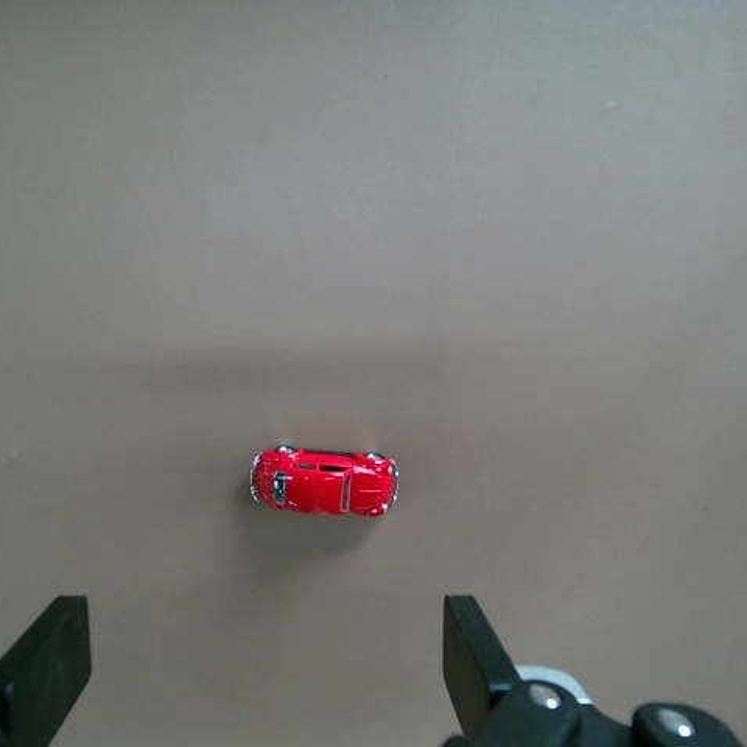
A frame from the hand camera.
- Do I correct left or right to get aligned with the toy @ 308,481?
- right
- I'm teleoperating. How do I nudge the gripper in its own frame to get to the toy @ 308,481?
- right 1.3 cm; down 3.6 cm; forward 27.6 cm
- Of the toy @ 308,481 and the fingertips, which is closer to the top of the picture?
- the toy @ 308,481
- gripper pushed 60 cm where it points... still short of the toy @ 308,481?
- no
